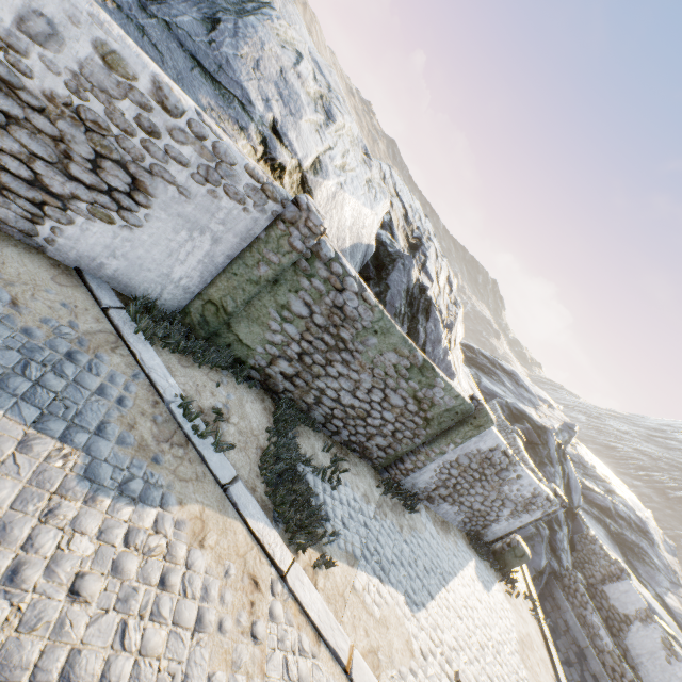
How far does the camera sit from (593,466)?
2950 centimetres

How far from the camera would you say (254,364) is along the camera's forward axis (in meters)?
6.78

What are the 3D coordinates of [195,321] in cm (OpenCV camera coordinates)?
(-260, -35, 609)

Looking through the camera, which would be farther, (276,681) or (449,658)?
(449,658)

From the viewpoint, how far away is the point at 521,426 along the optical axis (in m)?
20.8

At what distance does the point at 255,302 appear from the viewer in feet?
19.9

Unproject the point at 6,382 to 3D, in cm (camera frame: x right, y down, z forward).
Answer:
(-340, 42, 347)

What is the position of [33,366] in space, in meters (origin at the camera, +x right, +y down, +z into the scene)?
(-3.40, 0.28, 3.77)

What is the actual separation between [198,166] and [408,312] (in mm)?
6924

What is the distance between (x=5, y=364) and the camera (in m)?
3.56

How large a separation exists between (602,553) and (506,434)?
910 cm

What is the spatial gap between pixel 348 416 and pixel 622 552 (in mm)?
29666

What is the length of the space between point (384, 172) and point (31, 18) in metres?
13.2

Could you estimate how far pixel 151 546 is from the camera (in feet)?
11.8

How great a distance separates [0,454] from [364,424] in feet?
20.6

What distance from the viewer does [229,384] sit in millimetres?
6352

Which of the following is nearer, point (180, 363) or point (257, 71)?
point (180, 363)

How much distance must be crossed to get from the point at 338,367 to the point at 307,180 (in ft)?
12.2

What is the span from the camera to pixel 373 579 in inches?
242

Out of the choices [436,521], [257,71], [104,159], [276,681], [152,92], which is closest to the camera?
[276,681]

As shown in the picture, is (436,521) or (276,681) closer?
(276,681)

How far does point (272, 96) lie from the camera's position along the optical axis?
6199mm

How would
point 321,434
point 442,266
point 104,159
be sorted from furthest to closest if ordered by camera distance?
point 442,266 → point 321,434 → point 104,159
